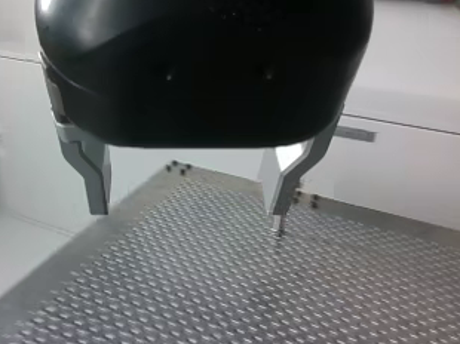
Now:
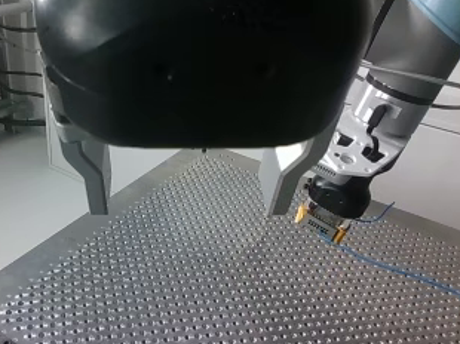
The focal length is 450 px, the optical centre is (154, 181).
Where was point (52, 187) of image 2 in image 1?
[7, 234]
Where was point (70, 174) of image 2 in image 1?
[30, 220]
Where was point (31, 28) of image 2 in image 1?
out of view
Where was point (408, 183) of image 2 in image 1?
[409, 192]
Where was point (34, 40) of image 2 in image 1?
out of view
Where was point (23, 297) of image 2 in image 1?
out of view
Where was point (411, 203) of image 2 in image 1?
[414, 214]
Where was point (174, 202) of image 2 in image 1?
[157, 239]
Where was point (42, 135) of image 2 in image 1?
out of view
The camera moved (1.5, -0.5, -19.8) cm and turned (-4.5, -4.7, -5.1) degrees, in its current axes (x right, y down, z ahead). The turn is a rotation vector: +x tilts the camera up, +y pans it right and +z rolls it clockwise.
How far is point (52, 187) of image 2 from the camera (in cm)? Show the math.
Match in image 1: (7, 234)
Lens distortion: small
Corrected for the turn = (7, 234) rotated by (4.5, 4.7, 5.1) degrees = (45, 186)
Parallax in x = 45 - 52 = -7 px, too small to triangulate
Depth by eye ≈ 213.2 cm
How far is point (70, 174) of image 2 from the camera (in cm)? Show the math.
Match in image 1: (30, 220)
Lens distortion: small
Corrected for the turn = (30, 220) rotated by (4.5, 4.7, 5.1) degrees = (68, 175)
Parallax in x = 68 - 70 = -2 px, too small to triangulate
Depth by eye ≈ 219.2 cm
